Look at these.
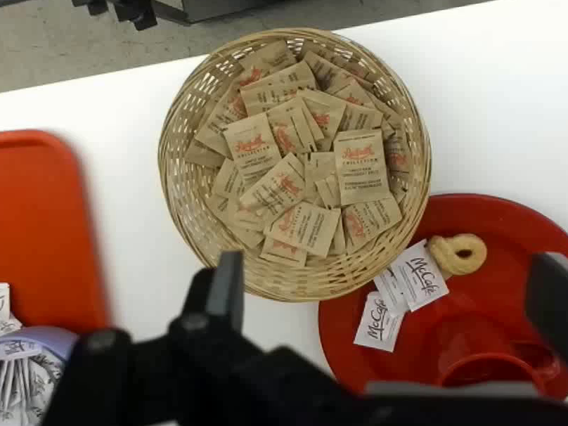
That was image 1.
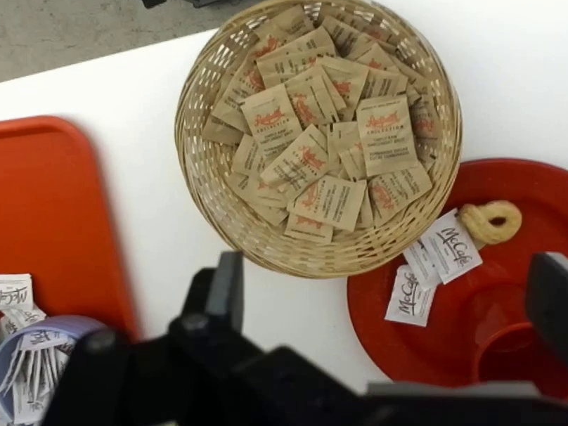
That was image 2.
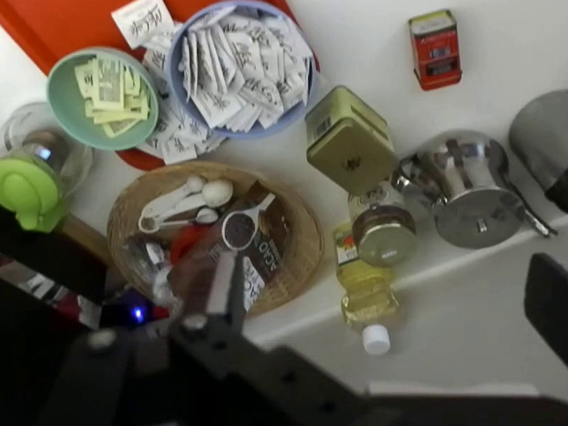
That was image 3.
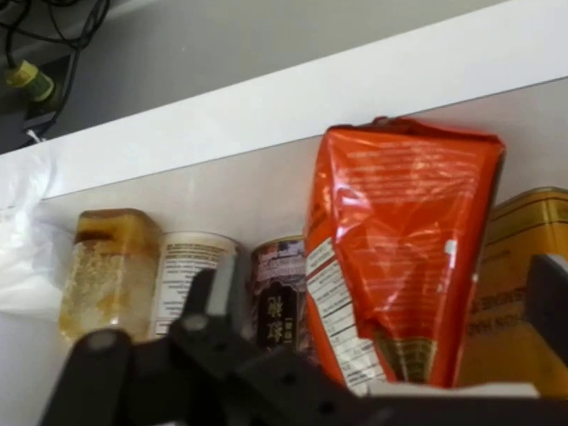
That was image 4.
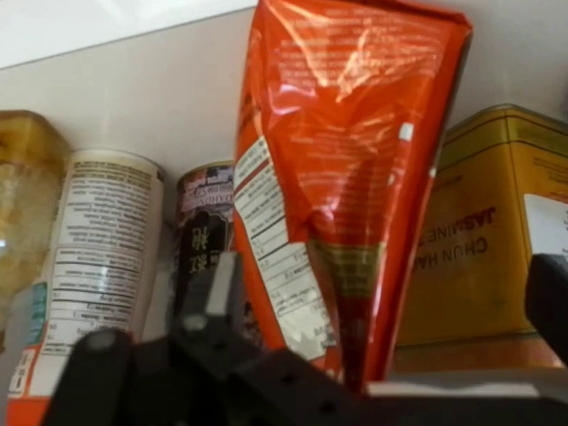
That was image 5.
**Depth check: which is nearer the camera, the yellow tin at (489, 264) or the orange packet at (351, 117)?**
the orange packet

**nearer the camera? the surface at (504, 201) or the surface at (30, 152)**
the surface at (504, 201)

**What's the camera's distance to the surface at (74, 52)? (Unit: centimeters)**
20.0 cm

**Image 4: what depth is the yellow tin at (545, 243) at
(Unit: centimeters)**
23.9 cm

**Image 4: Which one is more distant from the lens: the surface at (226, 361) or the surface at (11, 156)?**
the surface at (11, 156)

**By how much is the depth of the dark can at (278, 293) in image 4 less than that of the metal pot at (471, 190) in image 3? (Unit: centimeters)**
23.1 cm

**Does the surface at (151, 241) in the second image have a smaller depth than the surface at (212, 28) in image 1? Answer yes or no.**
yes

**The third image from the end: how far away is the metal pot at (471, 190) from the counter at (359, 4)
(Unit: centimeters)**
23.2 cm

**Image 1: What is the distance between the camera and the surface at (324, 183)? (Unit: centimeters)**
45.4 cm

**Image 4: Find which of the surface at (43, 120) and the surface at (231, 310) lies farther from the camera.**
the surface at (43, 120)

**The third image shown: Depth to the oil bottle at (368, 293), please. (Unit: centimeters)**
64.3 cm

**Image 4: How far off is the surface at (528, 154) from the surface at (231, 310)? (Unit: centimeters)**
15.7 cm

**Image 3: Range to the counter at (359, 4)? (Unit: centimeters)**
55.2 cm

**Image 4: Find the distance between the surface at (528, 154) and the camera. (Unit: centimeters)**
21.9 cm

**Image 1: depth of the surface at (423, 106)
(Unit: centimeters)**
47.0 cm

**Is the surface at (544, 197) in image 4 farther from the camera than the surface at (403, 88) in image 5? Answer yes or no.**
yes

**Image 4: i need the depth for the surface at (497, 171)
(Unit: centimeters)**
18.9 cm

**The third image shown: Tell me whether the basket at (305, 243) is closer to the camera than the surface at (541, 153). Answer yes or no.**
no

